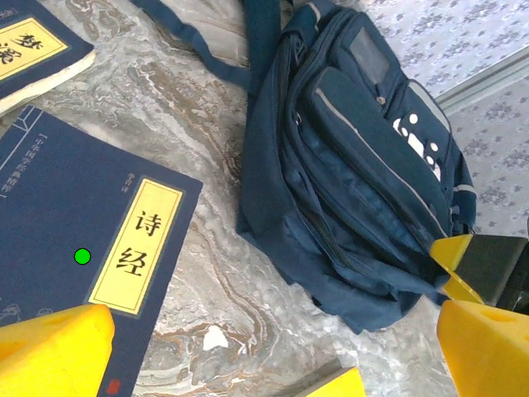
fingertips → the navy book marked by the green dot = 15.9 cm.
